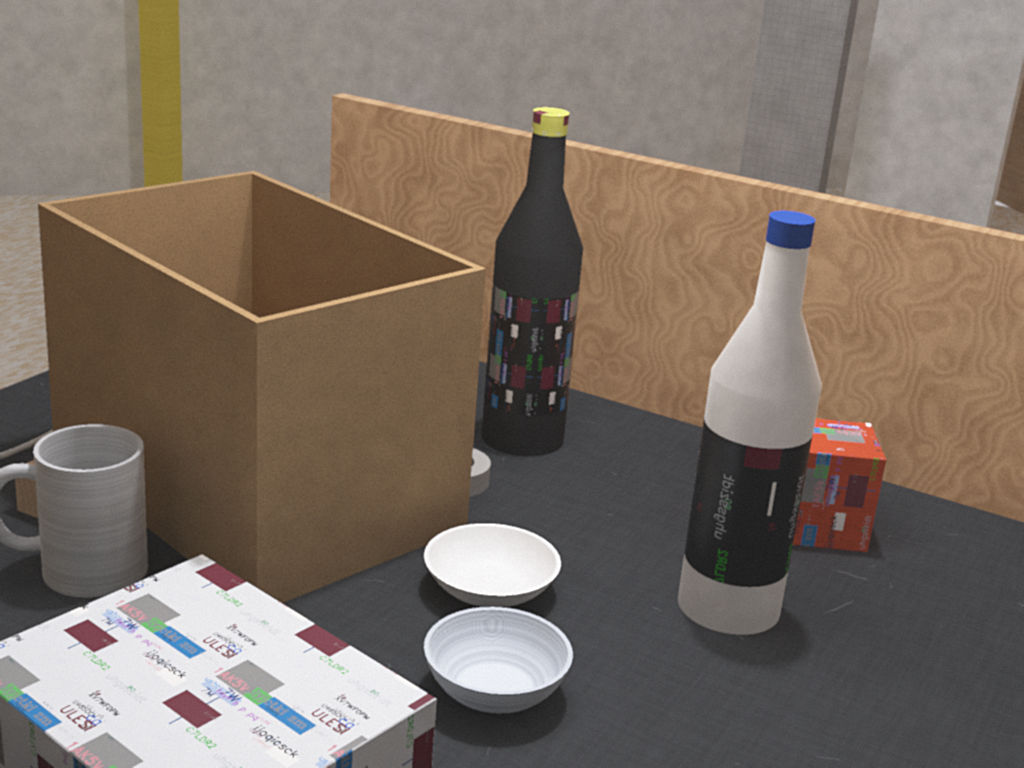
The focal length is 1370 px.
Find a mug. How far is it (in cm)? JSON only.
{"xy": [86, 509], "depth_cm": 94.0}
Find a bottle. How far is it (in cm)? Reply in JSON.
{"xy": [534, 304], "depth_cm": 116.4}
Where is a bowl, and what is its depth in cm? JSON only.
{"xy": [492, 564], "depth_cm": 104.1}
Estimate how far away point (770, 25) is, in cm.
265.3
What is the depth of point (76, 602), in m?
0.962
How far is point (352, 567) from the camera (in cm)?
101.9
